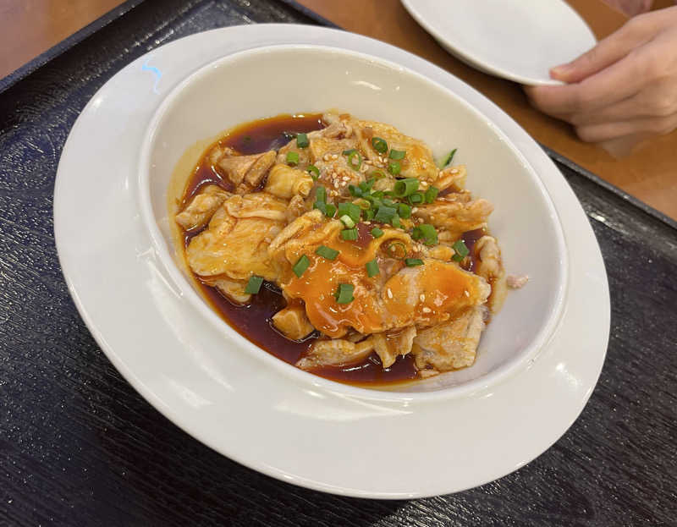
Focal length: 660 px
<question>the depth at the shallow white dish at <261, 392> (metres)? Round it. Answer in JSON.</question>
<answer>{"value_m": 0.21}</answer>
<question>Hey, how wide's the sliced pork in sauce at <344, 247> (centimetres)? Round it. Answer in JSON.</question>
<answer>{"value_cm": 13}</answer>
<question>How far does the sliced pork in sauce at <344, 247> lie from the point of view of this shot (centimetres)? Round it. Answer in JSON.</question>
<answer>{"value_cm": 25}</answer>
